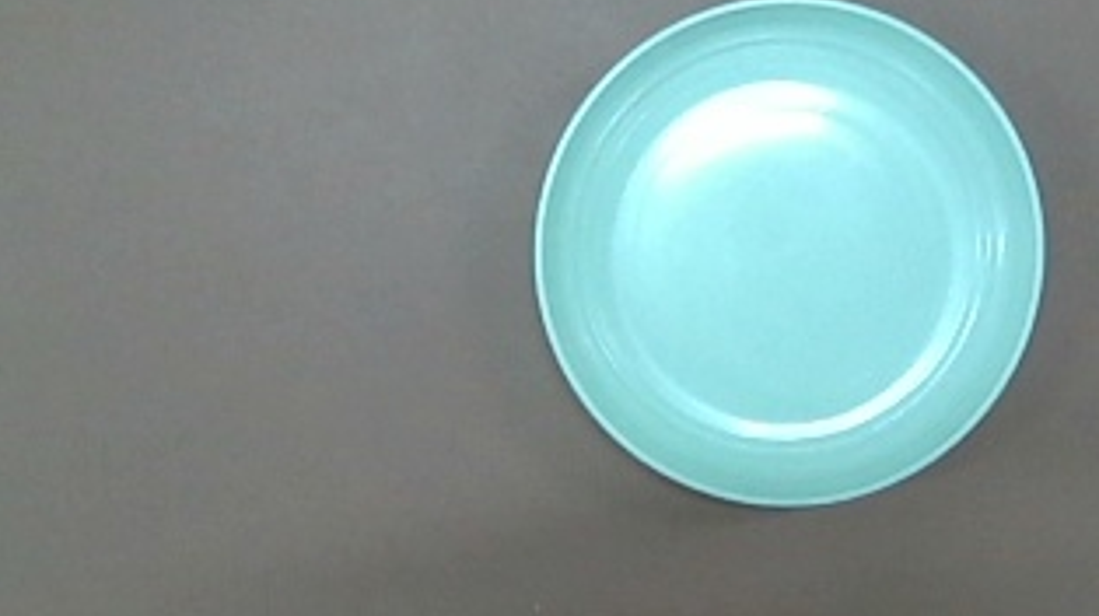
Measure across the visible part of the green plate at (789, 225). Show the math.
True size ≈ 19.6 cm
Opposite edges: (537, 252), (1044, 252)
Apparent size = 1044 - 537 = 507 px
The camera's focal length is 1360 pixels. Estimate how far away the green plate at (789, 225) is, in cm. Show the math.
Depth = focal length * true size / apparent size = 1360 * 19.6 / 507 = 52.6 cm
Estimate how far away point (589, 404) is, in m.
0.527
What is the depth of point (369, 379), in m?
0.552
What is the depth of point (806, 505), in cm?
53.5
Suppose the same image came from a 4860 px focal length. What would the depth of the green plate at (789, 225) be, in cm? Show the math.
Depth = focal length * true size / apparent size = 4860 * 19.6 / 507 = 187.9 cm
